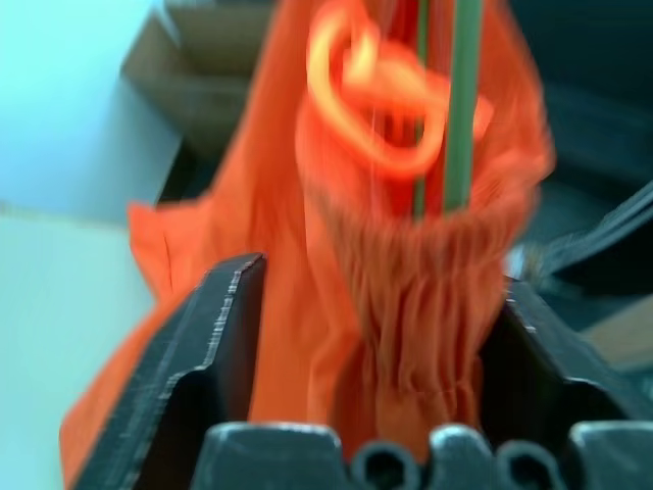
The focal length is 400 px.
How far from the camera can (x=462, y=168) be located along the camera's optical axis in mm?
66

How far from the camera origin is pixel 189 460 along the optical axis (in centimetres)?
6.3

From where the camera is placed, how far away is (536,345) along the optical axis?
0.063 m

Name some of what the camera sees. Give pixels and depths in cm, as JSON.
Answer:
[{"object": "waistband", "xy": [398, 296], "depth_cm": 6.4}]

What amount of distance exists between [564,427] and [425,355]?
24 mm

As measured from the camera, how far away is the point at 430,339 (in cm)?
6.5

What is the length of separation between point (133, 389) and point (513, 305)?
63 millimetres

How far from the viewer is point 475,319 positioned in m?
0.066

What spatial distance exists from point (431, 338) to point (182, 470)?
4.4 cm

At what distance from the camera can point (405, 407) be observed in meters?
0.070

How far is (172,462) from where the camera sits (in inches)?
2.38

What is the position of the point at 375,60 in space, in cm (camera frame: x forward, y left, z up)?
(8.7, -1.2, 3.9)

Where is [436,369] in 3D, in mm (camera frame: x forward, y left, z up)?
(68, -19, -21)

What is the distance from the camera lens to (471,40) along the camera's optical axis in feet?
0.205
